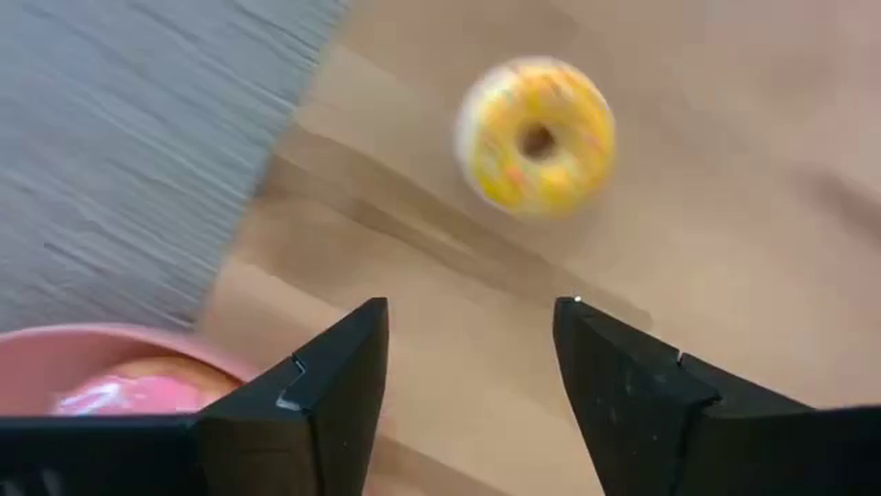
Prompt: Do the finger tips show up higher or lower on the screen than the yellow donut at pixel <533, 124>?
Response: Lower

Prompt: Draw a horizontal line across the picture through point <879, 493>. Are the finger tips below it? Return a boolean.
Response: False

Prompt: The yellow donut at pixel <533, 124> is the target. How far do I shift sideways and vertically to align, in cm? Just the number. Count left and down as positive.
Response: [-1.9, -4.3]

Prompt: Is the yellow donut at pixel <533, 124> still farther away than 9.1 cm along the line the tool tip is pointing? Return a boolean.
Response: False

